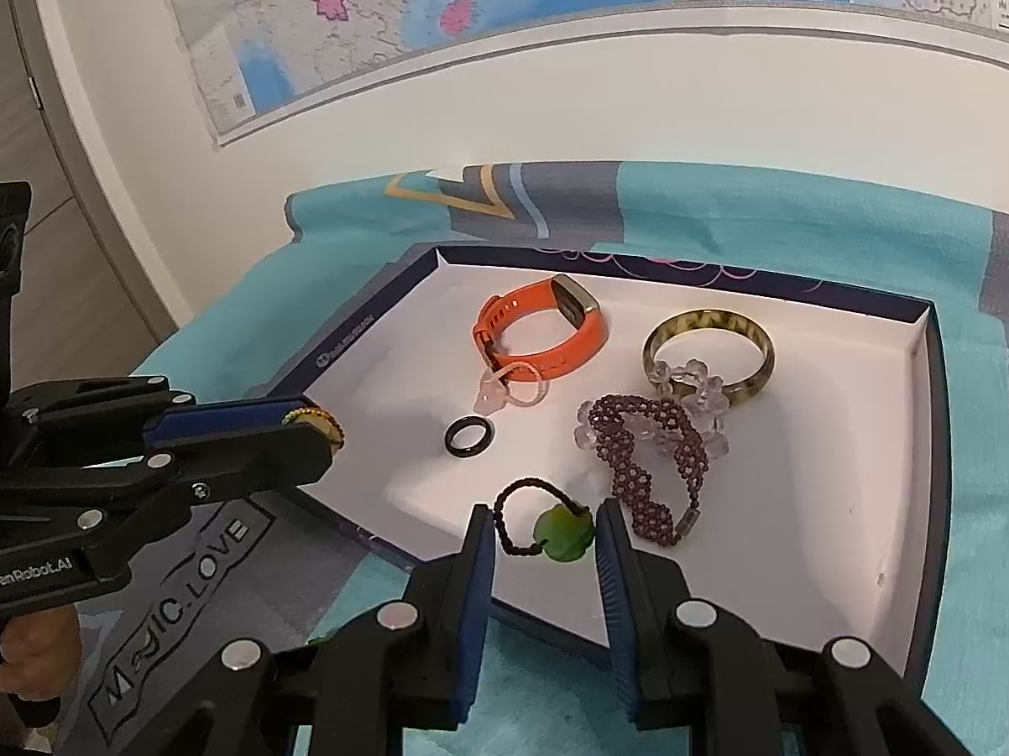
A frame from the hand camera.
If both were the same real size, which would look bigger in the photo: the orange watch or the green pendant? the green pendant
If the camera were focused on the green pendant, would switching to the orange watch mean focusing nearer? no
